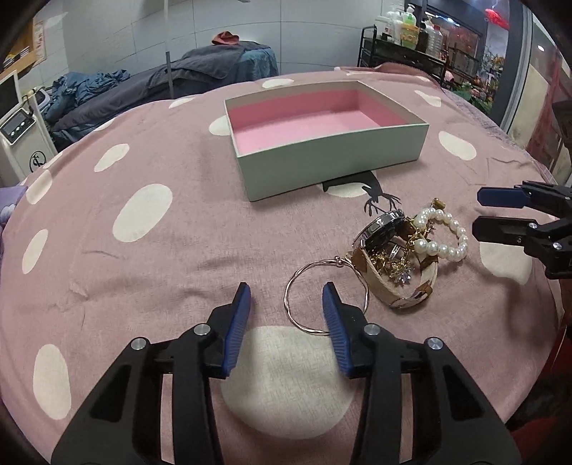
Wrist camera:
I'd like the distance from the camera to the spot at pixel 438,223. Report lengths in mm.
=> It's about 160 millimeters away.
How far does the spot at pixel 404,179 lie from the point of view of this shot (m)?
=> Roughly 0.20 meters from the viewpoint.
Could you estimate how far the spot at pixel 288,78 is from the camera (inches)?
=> I'd say 16 inches.
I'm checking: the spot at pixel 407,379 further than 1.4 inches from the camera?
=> Yes.
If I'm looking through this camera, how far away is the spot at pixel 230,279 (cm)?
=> Around 14 centimeters.
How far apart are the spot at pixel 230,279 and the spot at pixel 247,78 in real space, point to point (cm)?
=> My estimate is 91 centimeters.
